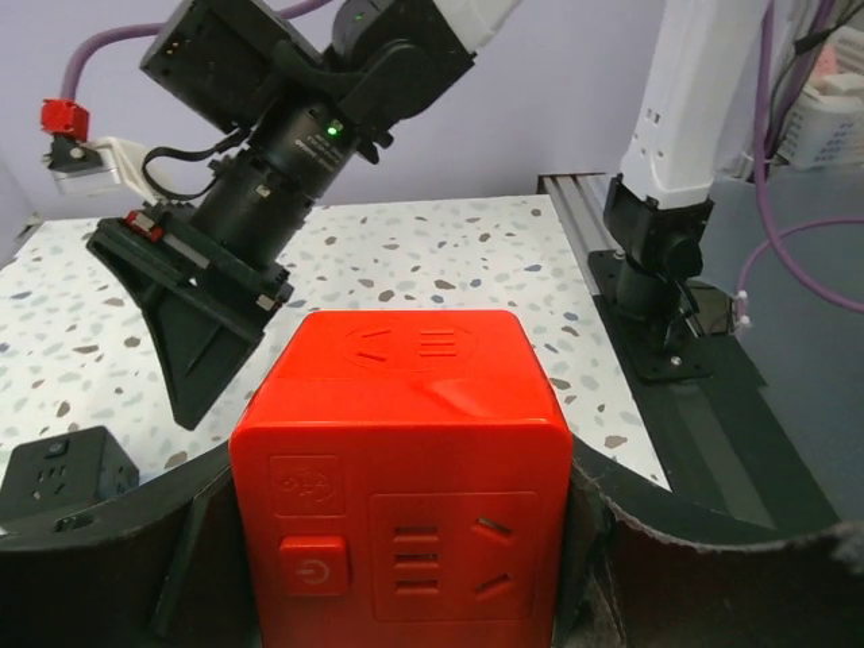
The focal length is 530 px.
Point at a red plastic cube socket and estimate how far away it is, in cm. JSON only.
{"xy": [402, 442], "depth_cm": 8.9}
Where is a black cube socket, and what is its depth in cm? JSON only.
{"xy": [58, 475], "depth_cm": 33.7}
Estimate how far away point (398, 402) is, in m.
0.10
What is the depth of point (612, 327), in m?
0.54
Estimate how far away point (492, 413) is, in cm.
9.1
